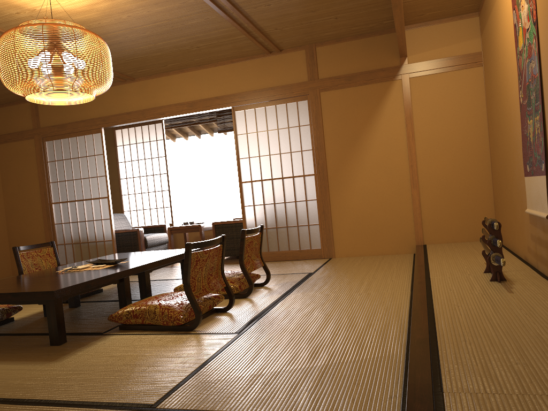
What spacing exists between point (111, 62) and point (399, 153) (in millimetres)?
3150

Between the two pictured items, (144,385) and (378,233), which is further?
(378,233)

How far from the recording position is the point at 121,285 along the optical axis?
3.56 meters

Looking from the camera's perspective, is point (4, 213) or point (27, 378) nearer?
point (27, 378)

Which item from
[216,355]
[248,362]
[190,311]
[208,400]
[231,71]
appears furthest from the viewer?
[231,71]

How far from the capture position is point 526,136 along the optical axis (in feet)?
10.7

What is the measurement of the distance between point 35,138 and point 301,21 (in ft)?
13.9

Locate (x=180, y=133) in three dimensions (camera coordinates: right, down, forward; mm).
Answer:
(-1873, -1625, 9462)

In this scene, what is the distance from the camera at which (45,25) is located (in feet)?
10.7

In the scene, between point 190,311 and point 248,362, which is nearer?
point 248,362

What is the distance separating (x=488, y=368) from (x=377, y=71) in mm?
4210

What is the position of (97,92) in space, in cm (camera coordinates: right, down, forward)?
(-147, -102, 394)

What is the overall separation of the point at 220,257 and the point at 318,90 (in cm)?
295

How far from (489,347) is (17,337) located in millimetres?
2902

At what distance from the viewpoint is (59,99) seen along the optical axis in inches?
154

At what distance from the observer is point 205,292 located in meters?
3.02

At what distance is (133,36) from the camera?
4.72 metres

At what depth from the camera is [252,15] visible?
448 centimetres

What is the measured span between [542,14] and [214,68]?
3.97 metres

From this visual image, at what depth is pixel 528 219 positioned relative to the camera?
3480 millimetres

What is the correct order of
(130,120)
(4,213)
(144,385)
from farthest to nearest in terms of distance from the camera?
(4,213)
(130,120)
(144,385)

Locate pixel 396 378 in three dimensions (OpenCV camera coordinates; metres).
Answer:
(0.49, 0.65, 1.90)

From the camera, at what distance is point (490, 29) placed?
4.37 metres
